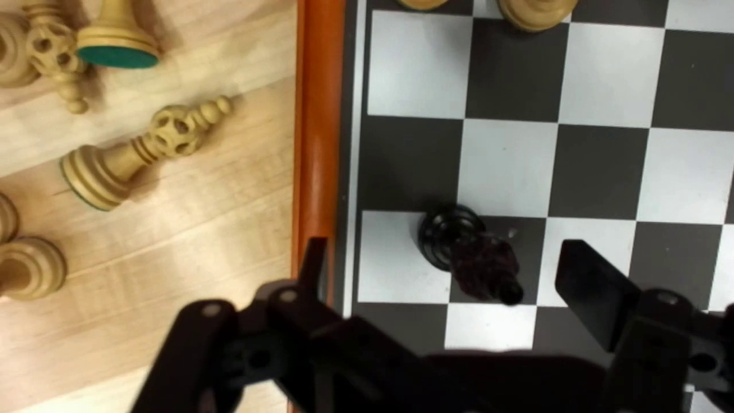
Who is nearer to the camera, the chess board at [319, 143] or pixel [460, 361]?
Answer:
pixel [460, 361]
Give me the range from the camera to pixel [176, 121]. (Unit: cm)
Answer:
~16.7 cm
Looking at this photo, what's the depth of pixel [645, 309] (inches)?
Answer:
~4.2 in
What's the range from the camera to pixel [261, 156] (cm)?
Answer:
~18.9 cm
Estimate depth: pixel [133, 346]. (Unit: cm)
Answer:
~20.0 cm
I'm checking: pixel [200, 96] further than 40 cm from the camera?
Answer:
no
